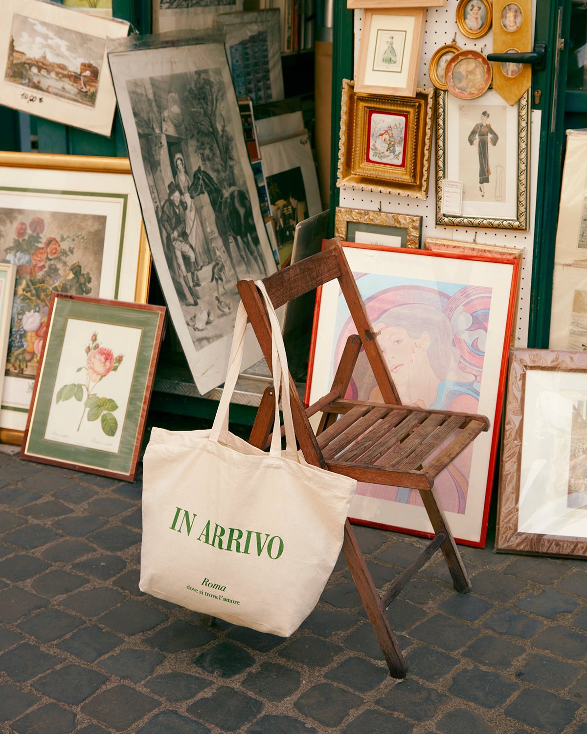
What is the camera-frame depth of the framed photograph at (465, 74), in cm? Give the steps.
Edge pixels: (468, 49), (468, 99)
Actual size parallel to the image plane: about 18.4 cm
Apparent size = 99 - 49 = 50 px
Focal length: about 790 px
Depth = focal length * actual size / apparent size = 790 * 18.4 / 50 = 290.7 cm
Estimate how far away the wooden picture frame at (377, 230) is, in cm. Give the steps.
Edge pixels: (335, 223), (420, 232)
Actual size parallel to the image plane: about 35.4 cm
Apparent size = sqrt((420 - 335)^2 + (232 - 223)^2) = 85 px
Depth = focal length * actual size / apparent size = 790 * 35.4 / 85 = 329.0 cm
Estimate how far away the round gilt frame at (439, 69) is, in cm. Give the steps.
Edge pixels: (453, 43), (436, 88)
Actual size parallel to the image plane: about 17.8 cm
Apparent size = sqrt((453 - 436)^2 + (88 - 43)^2) = 48 px
Depth = focal length * actual size / apparent size = 790 * 17.8 / 48 = 293.0 cm
